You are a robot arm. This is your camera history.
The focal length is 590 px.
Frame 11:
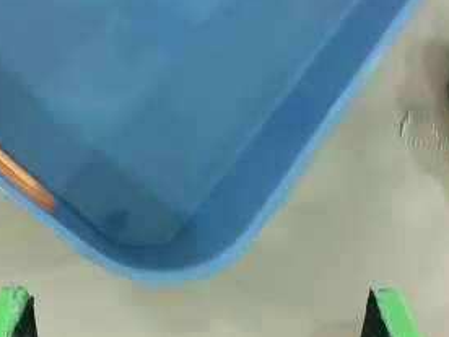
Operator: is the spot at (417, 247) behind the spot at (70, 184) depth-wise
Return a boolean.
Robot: true
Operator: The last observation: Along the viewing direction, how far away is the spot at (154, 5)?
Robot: 279mm
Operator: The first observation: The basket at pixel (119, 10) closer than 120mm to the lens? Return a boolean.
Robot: false
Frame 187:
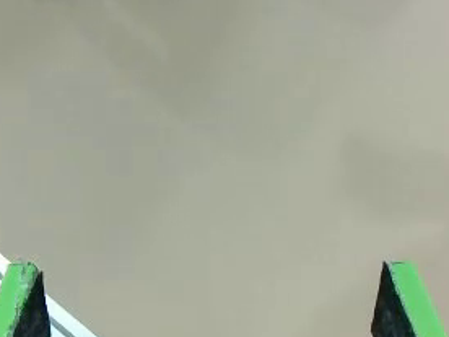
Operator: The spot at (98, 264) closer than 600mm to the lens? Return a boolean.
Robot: true
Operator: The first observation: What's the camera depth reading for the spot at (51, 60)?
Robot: 266mm
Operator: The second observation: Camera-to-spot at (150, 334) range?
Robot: 407mm
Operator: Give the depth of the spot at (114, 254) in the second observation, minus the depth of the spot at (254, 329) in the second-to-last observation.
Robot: 117mm
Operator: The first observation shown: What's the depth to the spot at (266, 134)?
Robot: 271mm
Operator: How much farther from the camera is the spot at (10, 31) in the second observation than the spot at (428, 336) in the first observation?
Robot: 92mm
